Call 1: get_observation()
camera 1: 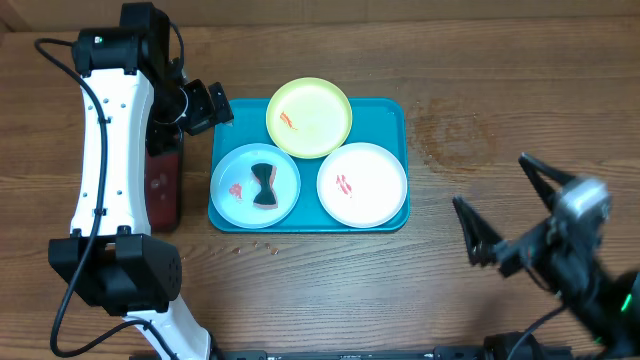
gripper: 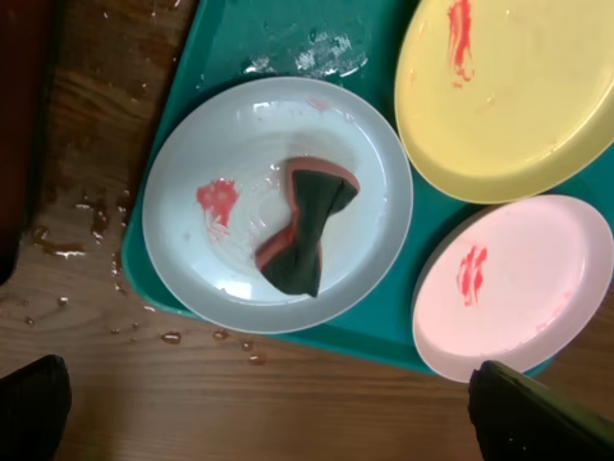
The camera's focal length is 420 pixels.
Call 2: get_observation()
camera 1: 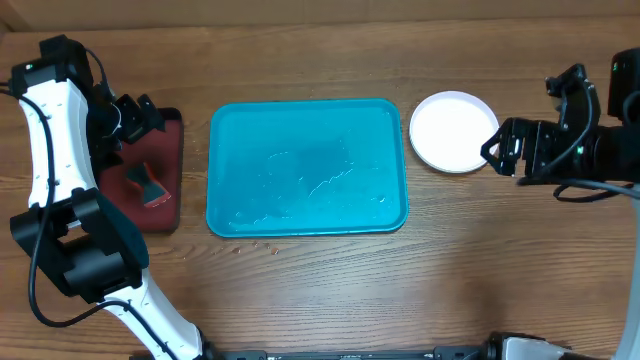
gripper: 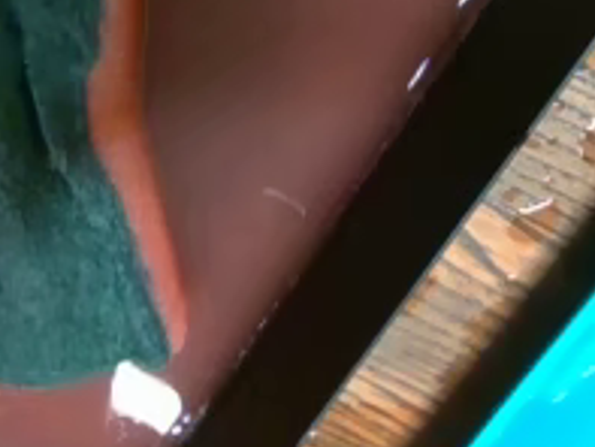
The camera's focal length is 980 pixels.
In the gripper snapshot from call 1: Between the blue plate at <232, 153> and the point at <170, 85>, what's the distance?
around 0.056 meters
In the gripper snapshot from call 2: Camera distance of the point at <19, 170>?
around 0.179 meters
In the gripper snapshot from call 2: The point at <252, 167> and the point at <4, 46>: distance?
around 0.064 meters
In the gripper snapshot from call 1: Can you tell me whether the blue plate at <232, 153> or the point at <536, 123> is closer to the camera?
the blue plate at <232, 153>
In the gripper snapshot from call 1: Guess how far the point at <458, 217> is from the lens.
around 0.344 meters
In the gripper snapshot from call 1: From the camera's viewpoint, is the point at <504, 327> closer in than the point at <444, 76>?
no
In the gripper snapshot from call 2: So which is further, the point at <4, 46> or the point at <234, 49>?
the point at <234, 49>
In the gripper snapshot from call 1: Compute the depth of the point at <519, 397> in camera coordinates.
around 0.081 meters
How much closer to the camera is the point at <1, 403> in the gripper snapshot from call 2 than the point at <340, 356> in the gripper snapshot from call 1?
0.141 meters
